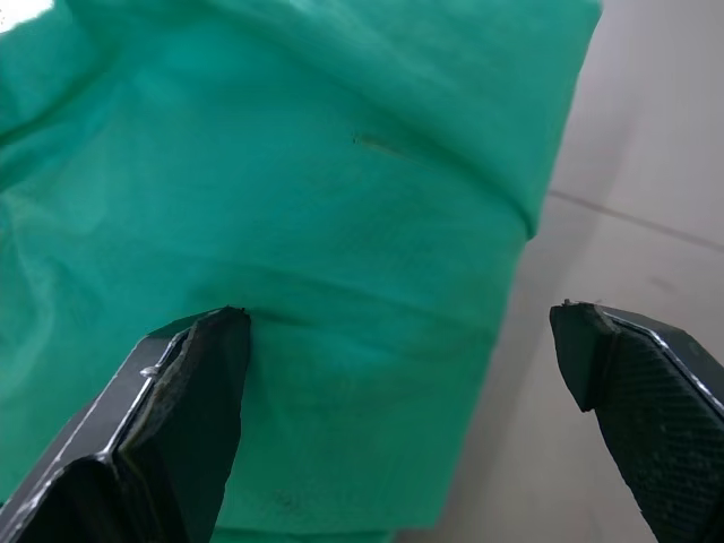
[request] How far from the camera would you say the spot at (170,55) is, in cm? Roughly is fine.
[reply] 10 centimetres
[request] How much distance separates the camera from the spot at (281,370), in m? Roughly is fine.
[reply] 0.10 metres
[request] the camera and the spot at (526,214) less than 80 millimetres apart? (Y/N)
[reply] N
